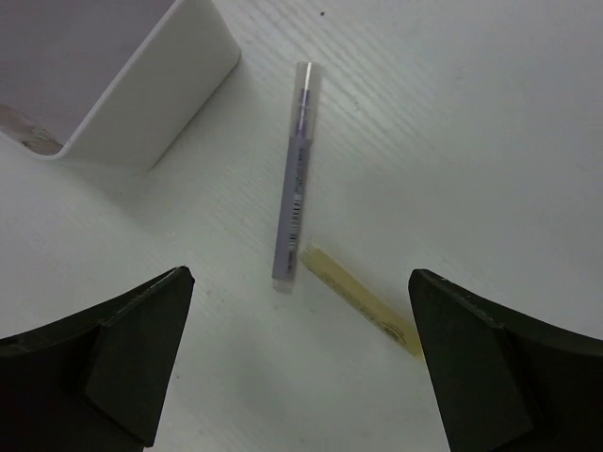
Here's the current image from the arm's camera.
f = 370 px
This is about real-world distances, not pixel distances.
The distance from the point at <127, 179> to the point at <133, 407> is 14.4 cm.
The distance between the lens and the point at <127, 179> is 21.1 cm.
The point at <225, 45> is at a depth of 17.6 cm.
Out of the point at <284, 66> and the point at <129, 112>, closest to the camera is the point at <129, 112>.
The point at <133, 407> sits 10.0 cm from the camera.
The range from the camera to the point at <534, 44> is 18.2 cm.
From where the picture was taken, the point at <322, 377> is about 20.4 cm away.
